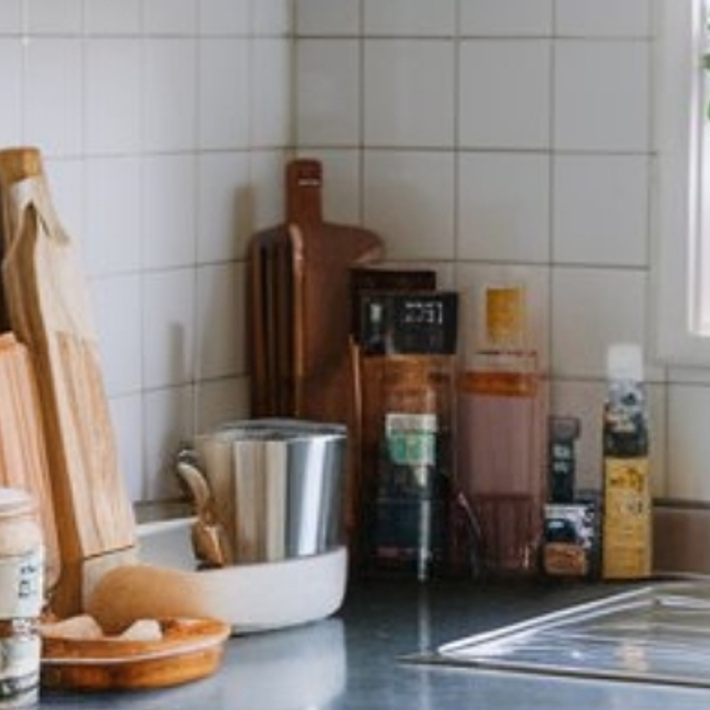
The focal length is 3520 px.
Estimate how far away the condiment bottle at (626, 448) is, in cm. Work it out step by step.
Endpoints: (626, 343), (626, 583)
Actual size ≈ 21.0 cm
Size in the image = 583 − 343 = 240 px
Depth = focal length × actual size / size in the image = 3520 × 21.0 / 240 = 308.0 cm
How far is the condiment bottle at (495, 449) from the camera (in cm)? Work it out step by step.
Endpoints: (500, 284), (500, 581)
Actual size ≈ 26.4 cm
Size in the image = 581 − 284 = 297 px
Depth = focal length × actual size / size in the image = 3520 × 26.4 / 297 = 312.9 cm
